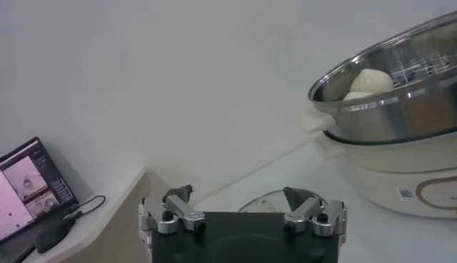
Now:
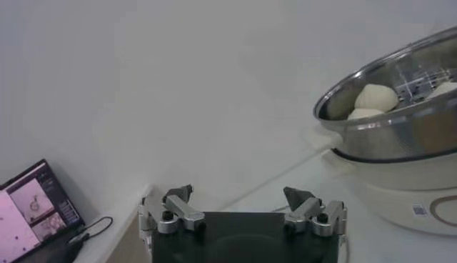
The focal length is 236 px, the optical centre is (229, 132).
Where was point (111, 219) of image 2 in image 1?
[103, 197]
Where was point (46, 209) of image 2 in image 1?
[39, 187]
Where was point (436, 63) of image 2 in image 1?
[434, 49]
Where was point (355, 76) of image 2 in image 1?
[352, 60]
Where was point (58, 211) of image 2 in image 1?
[52, 190]
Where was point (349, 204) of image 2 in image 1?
[339, 188]
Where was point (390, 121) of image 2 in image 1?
[382, 101]
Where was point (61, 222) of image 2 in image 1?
[54, 200]
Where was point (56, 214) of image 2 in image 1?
[50, 192]
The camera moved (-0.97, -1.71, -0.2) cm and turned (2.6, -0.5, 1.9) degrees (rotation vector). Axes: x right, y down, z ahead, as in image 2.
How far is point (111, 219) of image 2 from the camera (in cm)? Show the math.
In image 1: (103, 197)
Lens distortion: small
Without the rotation = (103, 197) rotated by (-2.6, 0.5, -1.9) degrees = (106, 213)
Disparity in y = 213 - 219 = -6 px, too small to triangulate
Depth ~ 66.2 cm
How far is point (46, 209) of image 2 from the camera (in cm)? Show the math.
In image 1: (39, 187)
Lens distortion: small
Without the rotation = (39, 187) rotated by (-2.6, 0.5, -1.9) degrees = (42, 204)
Disparity in y = 204 - 209 = -5 px, too small to triangulate
Depth ~ 75.4 cm
